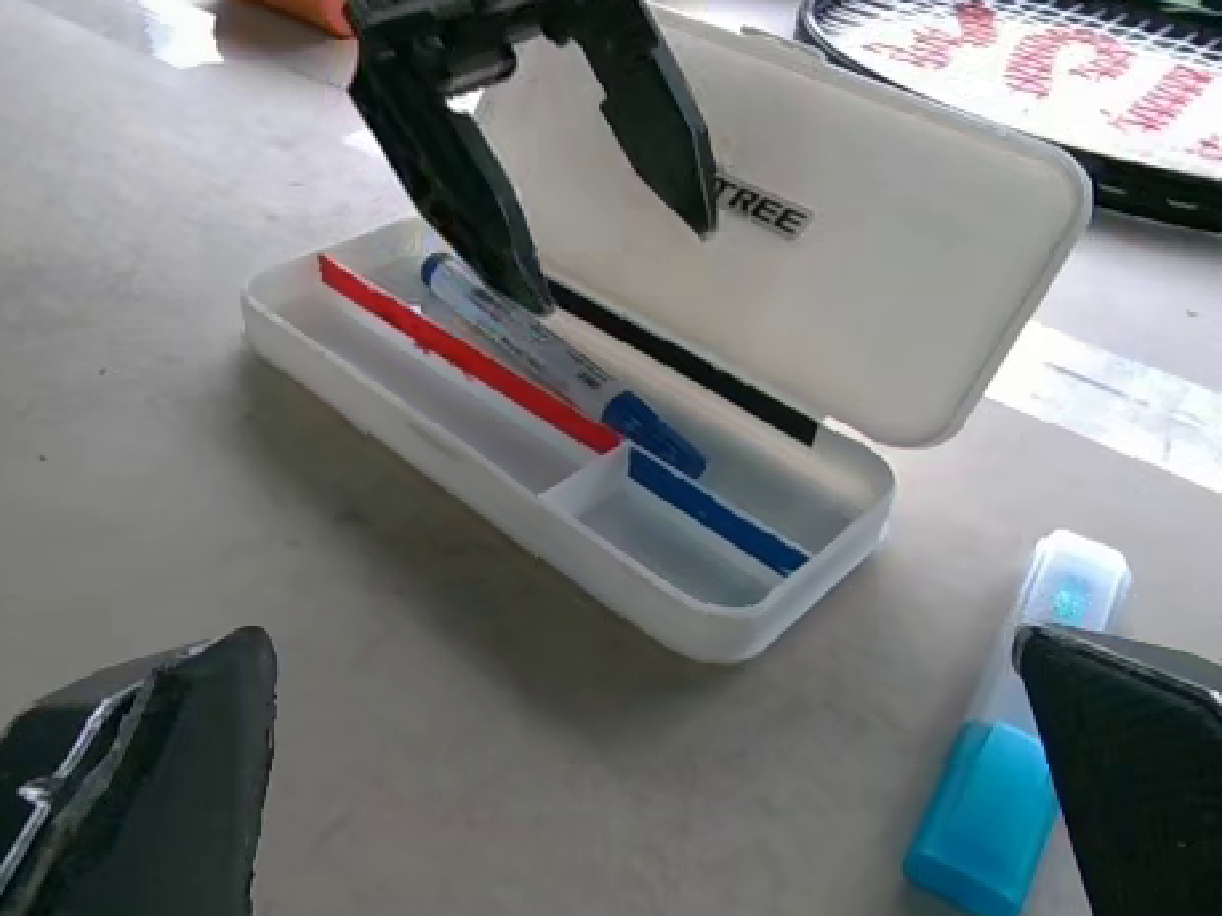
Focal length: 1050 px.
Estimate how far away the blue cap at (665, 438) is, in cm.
30.0
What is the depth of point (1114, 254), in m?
0.417
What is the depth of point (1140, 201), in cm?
45.3
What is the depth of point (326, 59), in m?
0.502
